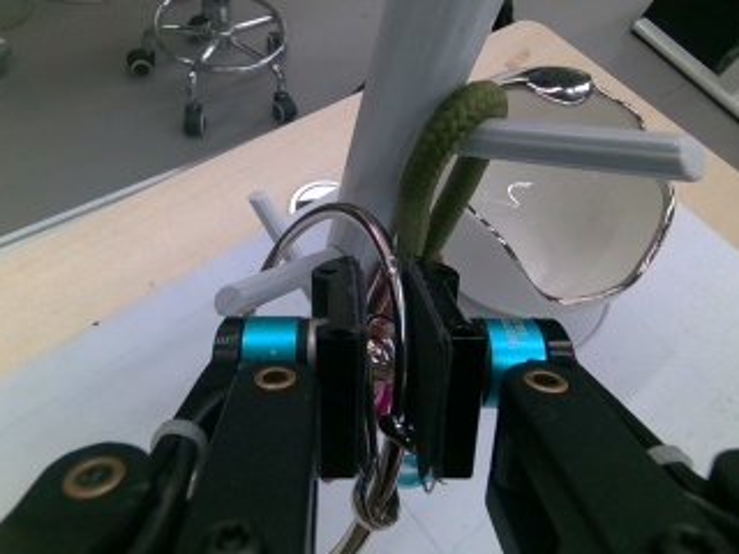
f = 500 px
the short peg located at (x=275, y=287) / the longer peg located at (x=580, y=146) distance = 6 cm.
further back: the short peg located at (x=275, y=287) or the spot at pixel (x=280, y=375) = The short peg located at (x=275, y=287).
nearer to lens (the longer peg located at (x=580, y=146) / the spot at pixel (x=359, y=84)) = The longer peg located at (x=580, y=146).
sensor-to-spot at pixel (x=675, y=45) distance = 174 cm.
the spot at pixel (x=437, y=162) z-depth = 11 cm.
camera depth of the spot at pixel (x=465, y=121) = 10 cm.
